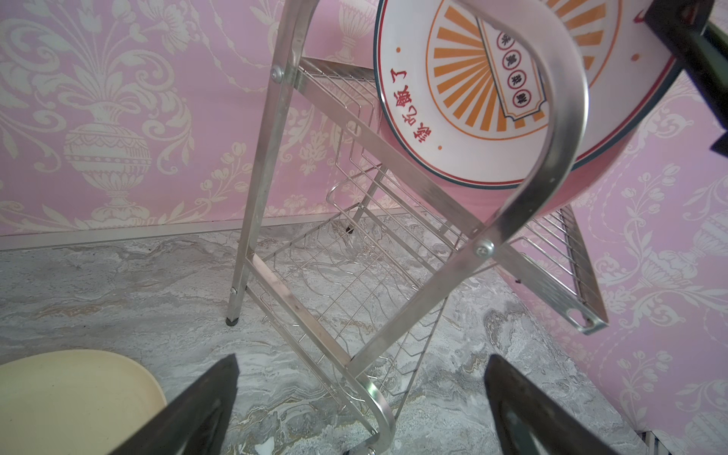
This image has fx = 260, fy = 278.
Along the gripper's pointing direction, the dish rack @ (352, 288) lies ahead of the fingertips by 33cm.
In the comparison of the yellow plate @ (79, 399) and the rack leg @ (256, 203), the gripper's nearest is the rack leg.
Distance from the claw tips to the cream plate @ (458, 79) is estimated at 23cm.
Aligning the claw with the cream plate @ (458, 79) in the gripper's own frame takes 9cm right and 9cm up.
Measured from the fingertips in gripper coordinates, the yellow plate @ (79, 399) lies 28cm left, 17cm down and 10cm forward.
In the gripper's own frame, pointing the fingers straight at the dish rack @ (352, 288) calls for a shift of 1cm left and 24cm down.
